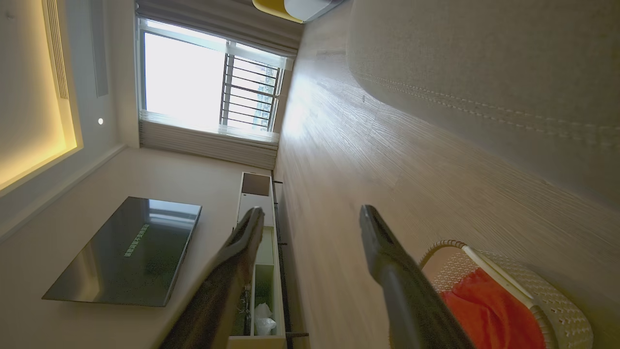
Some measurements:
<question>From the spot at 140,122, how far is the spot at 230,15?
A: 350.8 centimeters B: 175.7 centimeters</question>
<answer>B</answer>
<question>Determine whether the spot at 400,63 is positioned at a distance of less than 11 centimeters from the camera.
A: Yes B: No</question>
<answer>B</answer>
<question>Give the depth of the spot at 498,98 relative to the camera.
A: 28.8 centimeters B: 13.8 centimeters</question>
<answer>B</answer>
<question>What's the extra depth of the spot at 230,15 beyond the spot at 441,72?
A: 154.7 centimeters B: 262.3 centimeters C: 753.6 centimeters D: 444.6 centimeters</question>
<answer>B</answer>
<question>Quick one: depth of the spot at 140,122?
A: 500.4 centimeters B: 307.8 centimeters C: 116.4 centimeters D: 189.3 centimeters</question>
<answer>B</answer>
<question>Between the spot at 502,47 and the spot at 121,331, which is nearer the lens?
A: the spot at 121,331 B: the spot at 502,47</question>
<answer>B</answer>
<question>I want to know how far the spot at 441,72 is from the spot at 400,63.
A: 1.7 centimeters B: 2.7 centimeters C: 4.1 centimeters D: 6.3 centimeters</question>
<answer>D</answer>
